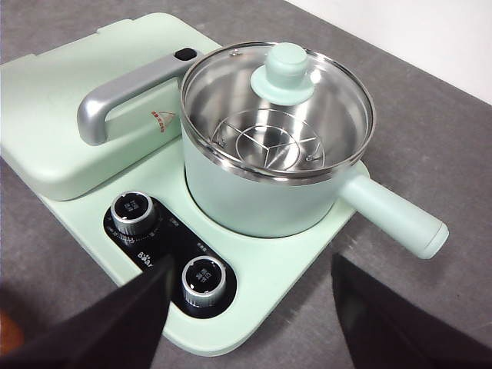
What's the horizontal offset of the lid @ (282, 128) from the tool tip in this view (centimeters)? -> Estimate: 2.9 cm right.
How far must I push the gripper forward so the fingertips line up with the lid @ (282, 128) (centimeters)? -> Approx. 23.2 cm.
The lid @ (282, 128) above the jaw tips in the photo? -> Yes.
